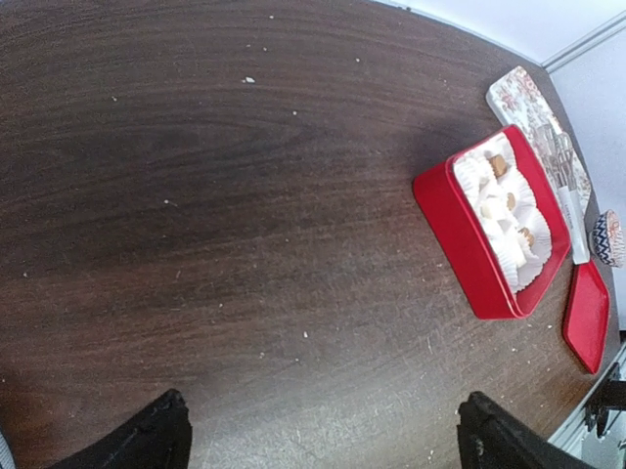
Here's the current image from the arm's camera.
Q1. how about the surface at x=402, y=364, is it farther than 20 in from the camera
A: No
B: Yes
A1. A

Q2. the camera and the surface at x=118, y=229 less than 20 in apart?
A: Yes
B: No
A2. A

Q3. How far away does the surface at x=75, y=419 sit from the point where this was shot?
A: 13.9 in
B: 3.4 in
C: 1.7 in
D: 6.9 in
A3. D

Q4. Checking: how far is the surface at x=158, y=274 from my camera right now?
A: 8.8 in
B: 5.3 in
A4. A

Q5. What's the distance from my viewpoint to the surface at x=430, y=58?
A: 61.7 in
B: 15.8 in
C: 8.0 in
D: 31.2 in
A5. B

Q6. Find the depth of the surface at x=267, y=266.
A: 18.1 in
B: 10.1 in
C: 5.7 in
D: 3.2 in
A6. B

